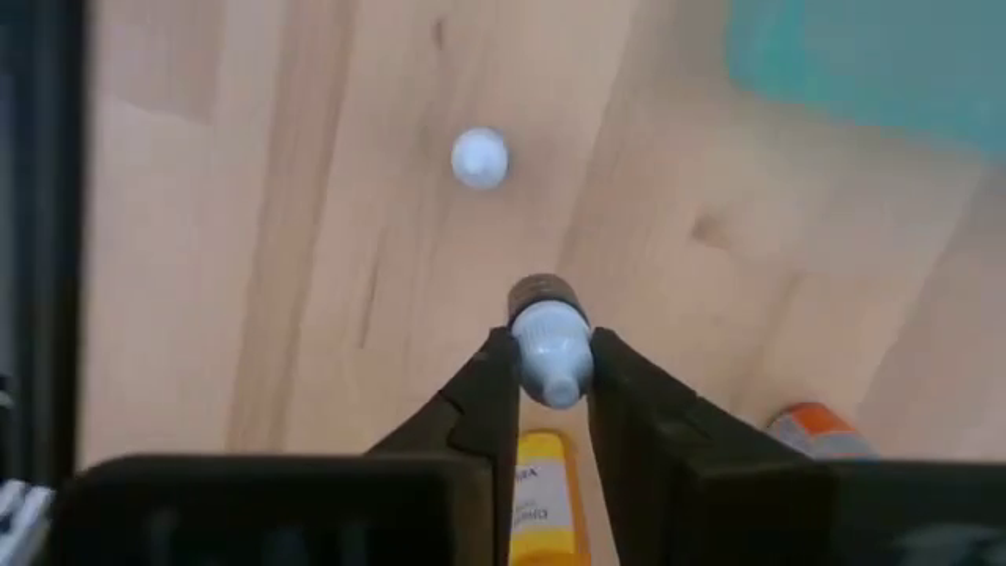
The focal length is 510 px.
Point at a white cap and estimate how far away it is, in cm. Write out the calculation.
Pixel: (480, 156)
Edges: (480, 128), (480, 189)
Apparent size = 189 − 128 = 61 px
Actual size ≈ 1.9 cm
Distance = focal length × actual size / apparent size = 510 × 1.9 / 61 = 15.9 cm
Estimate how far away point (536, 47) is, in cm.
17.7
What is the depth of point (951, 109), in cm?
17.9
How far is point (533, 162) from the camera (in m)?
0.189
